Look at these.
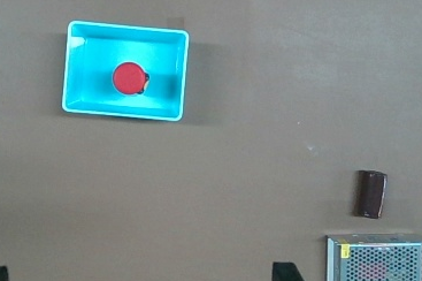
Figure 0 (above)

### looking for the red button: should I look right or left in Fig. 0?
left

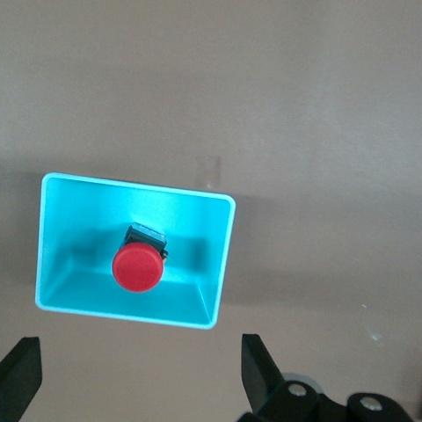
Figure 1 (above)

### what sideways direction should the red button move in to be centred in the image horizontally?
right

